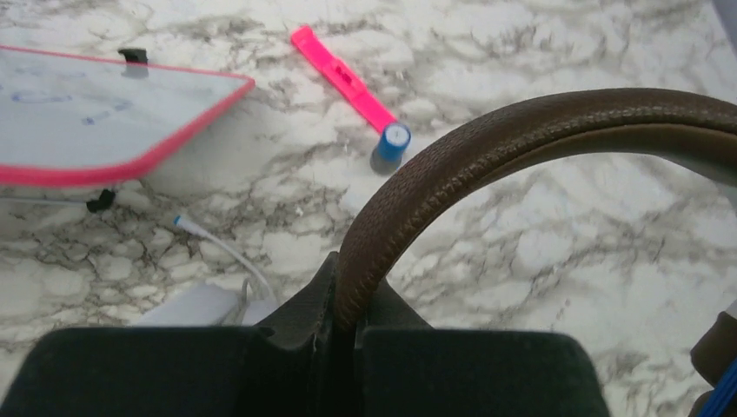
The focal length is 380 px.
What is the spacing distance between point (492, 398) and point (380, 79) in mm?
446

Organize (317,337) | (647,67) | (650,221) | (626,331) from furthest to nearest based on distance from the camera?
1. (647,67)
2. (650,221)
3. (626,331)
4. (317,337)

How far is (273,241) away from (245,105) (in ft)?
0.507

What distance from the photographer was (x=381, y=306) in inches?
3.51

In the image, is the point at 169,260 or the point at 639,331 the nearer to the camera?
the point at 169,260

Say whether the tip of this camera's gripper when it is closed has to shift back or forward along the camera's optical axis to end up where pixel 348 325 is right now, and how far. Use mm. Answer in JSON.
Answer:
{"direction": "back", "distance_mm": 71}

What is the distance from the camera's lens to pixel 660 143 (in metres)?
0.081

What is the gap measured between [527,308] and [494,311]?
0.122 feet

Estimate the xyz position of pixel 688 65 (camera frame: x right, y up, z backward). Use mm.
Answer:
(447, 208, -524)

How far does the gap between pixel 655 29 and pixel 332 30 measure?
46.6 cm

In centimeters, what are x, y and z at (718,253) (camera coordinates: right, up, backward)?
(41.2, -4.8, -44.3)

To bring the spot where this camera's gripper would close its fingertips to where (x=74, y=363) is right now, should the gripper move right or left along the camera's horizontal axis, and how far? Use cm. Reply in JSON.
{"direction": "left", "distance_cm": 1.8}

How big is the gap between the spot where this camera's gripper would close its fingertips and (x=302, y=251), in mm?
231

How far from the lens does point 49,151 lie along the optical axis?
0.142 meters

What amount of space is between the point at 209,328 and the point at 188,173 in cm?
38.6

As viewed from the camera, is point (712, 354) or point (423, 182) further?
point (712, 354)

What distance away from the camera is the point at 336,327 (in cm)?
7.7

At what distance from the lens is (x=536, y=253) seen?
0.408 metres

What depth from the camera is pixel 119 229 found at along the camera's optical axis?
351 mm

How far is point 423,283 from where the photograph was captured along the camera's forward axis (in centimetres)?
38.0

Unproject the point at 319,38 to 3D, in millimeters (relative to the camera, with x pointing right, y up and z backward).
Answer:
(-63, 208, -446)

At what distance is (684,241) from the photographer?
441 millimetres

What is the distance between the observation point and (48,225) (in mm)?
343

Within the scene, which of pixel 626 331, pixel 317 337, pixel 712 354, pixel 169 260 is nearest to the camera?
pixel 317 337

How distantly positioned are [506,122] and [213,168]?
0.356 metres

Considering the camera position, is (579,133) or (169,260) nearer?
(579,133)

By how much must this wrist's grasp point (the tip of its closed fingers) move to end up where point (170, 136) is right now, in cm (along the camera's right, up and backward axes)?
(-8.9, 5.5, -2.9)
